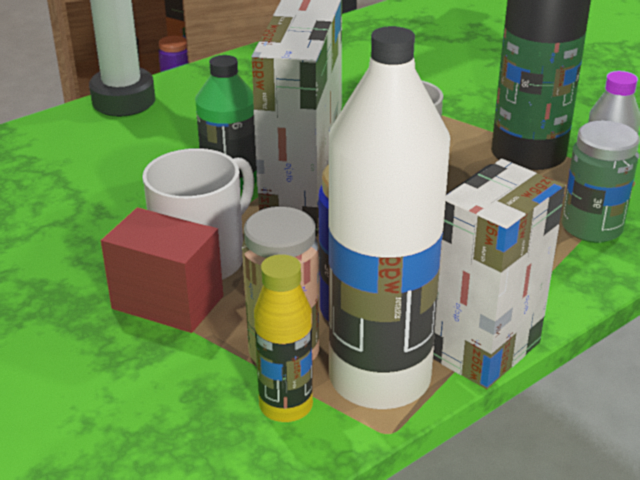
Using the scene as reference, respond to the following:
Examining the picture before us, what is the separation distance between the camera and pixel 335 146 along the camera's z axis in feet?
2.338

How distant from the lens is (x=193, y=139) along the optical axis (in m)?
1.200

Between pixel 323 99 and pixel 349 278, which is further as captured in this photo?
pixel 323 99

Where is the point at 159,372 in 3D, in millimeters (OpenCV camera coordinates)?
(-139, 115, 864)

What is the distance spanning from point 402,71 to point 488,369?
0.279 metres

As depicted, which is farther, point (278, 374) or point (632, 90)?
point (632, 90)

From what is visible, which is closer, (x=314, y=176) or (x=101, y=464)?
(x=101, y=464)

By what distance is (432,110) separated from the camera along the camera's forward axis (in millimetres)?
706

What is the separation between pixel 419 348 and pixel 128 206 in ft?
1.374

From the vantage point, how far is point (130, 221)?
91.4 centimetres

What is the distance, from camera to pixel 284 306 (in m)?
0.752

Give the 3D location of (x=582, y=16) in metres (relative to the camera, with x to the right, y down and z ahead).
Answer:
(0.274, -0.233, 1.043)

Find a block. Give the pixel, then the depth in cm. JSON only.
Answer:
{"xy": [163, 269], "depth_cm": 87.5}

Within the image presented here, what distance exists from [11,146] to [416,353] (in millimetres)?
624

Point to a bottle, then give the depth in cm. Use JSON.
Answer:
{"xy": [227, 114], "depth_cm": 105.0}

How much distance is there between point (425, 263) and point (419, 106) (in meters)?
0.126

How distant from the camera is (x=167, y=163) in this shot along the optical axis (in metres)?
0.976

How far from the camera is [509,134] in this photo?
112.5 centimetres

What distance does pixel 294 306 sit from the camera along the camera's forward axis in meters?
0.755
